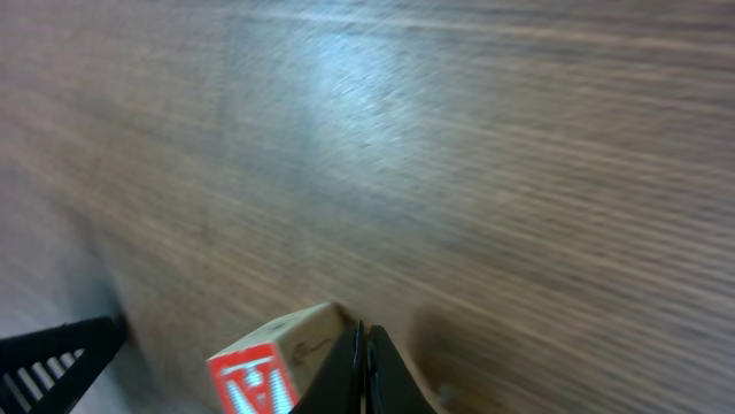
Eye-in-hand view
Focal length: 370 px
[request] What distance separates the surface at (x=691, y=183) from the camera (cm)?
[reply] The camera is 7.6 cm from the surface at (x=691, y=183).
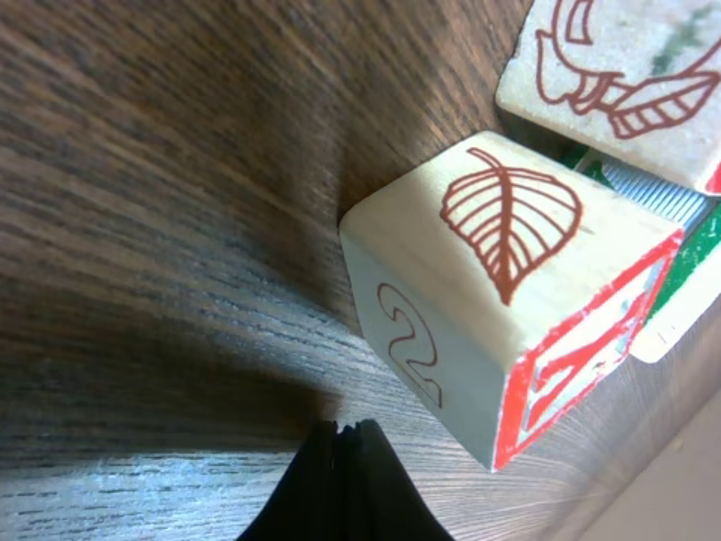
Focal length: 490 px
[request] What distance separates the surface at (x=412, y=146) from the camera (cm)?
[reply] The camera is 6.6 cm from the surface at (x=412, y=146).
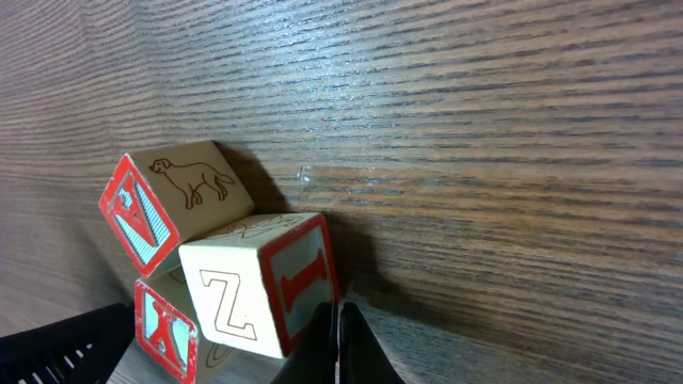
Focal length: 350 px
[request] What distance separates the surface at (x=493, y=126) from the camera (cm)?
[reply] The camera is 7.5 cm from the surface at (x=493, y=126).
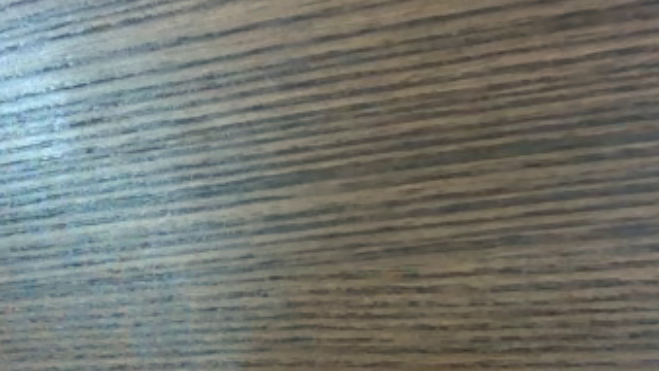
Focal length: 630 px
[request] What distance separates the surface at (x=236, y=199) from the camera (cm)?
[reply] The camera is 9.4 cm from the surface at (x=236, y=199).
